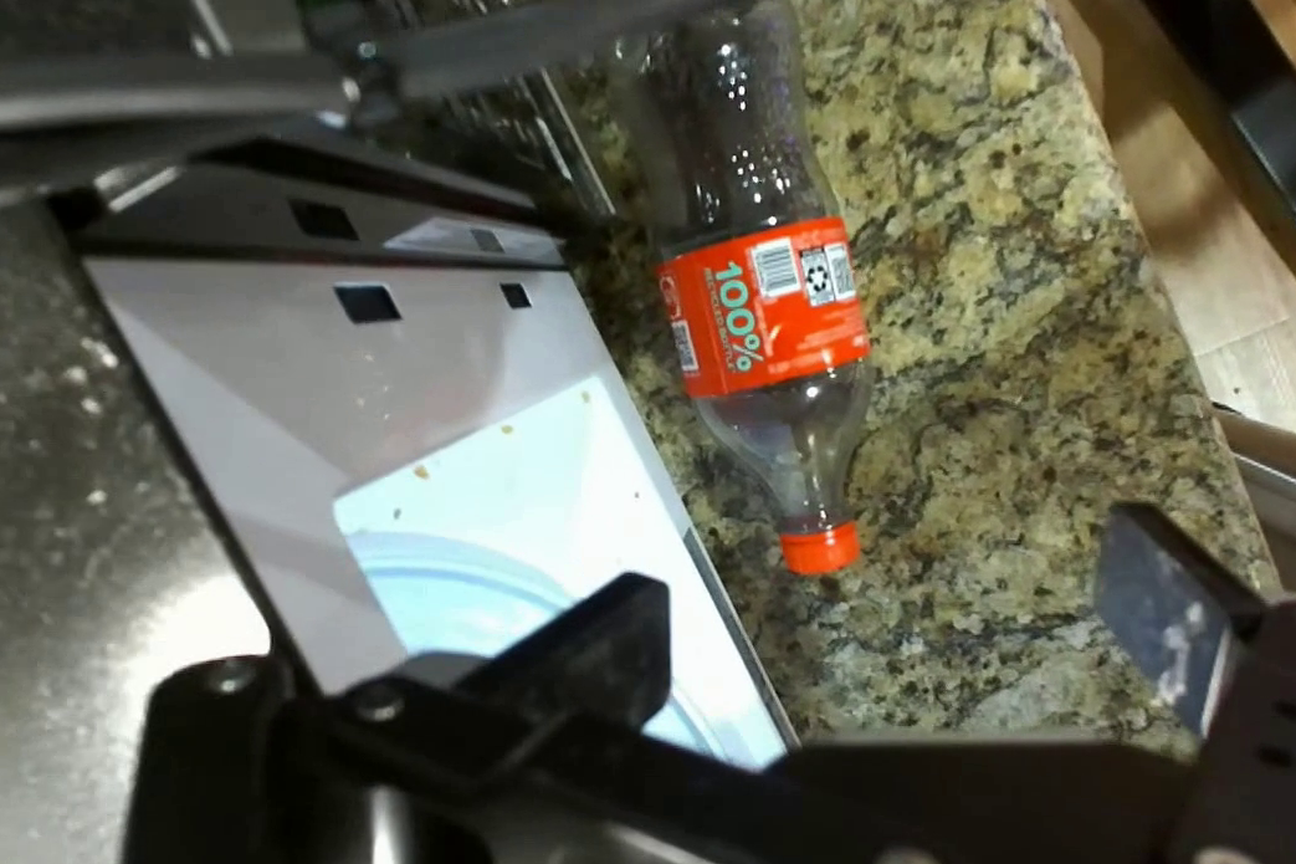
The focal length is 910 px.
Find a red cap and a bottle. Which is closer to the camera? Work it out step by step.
Red cap: pixel (824, 551), depth ≈ 34.9 cm
Bottle: pixel (708, 78), depth ≈ 31.3 cm
Depths: 31.3 < 34.9
Closer: bottle
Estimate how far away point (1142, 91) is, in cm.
112.6
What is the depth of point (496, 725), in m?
0.10
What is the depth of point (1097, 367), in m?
0.37
